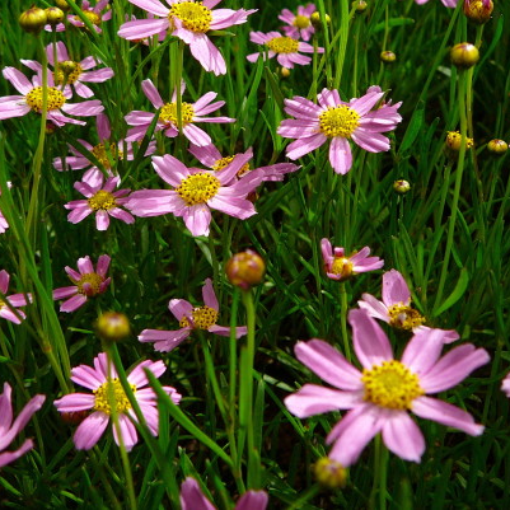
What's the camera's distance to the daisy-like flower at (384,388)? Give it in centimetres. Just the number. 13.3
From this vantage point, how far off is pixel (380,425)? Give it in centimetres. Just the number. 13.0
What is the Euclidean distance between the flower bud at (246,268) and the daisy-like flower at (384,388)? Give it in centimetres. Just the number. 2.4
